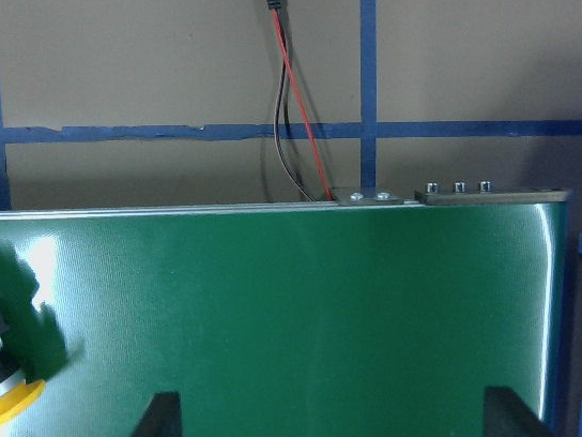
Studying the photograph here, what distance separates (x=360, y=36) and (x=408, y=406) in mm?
221

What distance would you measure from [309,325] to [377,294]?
1.55 inches

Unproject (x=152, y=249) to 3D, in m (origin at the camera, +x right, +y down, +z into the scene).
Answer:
(-0.071, 0.016, 0.256)

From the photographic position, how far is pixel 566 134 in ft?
1.07

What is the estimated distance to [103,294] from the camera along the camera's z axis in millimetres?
259

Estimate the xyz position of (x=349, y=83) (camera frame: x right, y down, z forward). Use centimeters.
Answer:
(3.7, -8.6, 31.6)

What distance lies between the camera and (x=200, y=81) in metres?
0.31

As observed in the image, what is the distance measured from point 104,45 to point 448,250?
0.24 meters

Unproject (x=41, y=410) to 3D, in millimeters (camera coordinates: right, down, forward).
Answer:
(-135, 104, 267)

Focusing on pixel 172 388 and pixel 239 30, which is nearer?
pixel 172 388

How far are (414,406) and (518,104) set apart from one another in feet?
0.66

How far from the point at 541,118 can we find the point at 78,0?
30.0 cm

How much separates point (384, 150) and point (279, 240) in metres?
0.11

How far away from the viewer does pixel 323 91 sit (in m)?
0.32

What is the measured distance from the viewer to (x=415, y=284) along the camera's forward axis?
263mm

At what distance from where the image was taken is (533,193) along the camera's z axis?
0.26 m

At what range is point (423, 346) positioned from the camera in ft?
0.88

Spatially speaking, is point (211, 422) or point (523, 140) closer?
point (211, 422)

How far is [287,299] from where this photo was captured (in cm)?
26.3

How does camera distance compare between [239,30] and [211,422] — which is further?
[239,30]

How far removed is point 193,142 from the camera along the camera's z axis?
0.32m
